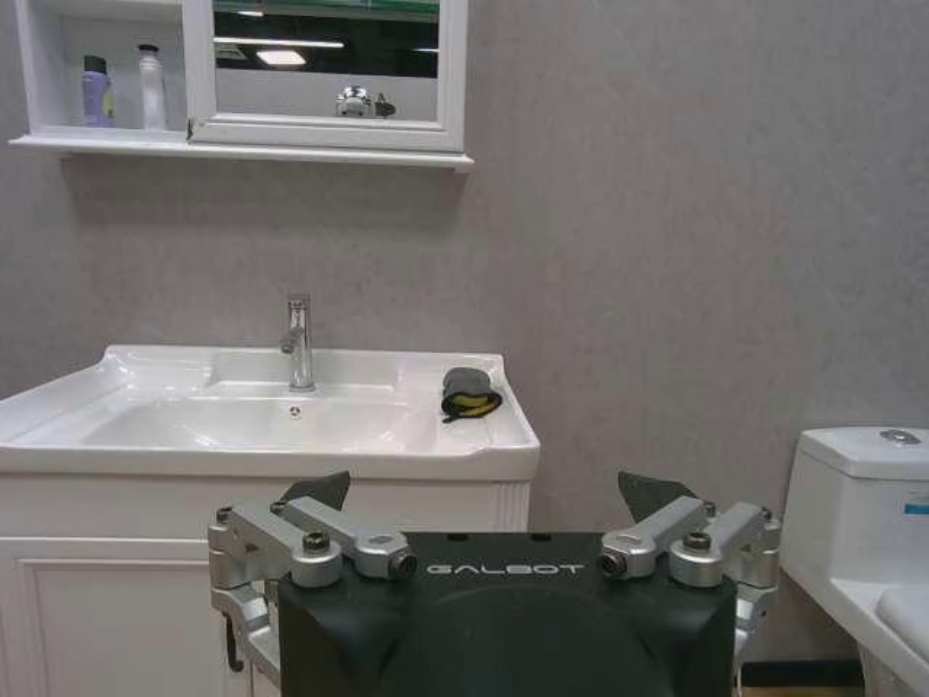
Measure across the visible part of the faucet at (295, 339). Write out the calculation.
True span ≈ 19.0 cm
Endpoints: (293, 293), (298, 391)
Span in the image = √((298 − 293)² + (391 − 293)²) = 98 px
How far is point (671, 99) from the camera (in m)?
1.084
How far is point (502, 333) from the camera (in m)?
1.168
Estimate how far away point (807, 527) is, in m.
1.162
